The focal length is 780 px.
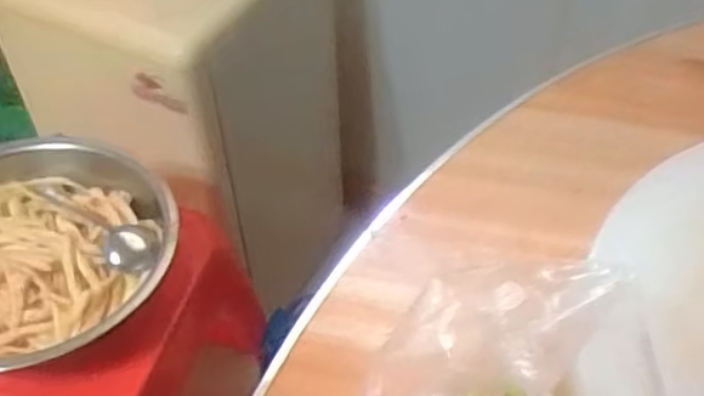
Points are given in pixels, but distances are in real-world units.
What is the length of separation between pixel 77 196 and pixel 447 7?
0.64 m

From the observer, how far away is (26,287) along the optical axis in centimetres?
77.6

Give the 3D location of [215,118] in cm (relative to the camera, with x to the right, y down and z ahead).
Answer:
(-15.9, -9.3, 95.6)

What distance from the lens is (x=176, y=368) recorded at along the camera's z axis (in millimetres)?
919

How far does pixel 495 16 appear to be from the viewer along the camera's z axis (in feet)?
4.15

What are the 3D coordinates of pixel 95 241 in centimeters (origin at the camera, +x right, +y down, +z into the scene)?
(-25.8, 4.6, 82.4)

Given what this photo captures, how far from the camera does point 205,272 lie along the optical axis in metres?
0.89

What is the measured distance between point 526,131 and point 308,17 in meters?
0.42

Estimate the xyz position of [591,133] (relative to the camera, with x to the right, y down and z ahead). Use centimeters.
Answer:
(18.5, -4.9, 58.6)

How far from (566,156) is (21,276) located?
0.54 m

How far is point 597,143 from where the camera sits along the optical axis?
58.3 centimetres

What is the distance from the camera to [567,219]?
0.57 m

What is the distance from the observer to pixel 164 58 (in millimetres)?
900

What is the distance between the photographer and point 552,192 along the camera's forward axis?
0.58m

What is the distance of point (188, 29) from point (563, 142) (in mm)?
485

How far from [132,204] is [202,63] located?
0.577ft

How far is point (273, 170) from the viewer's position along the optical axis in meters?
1.02
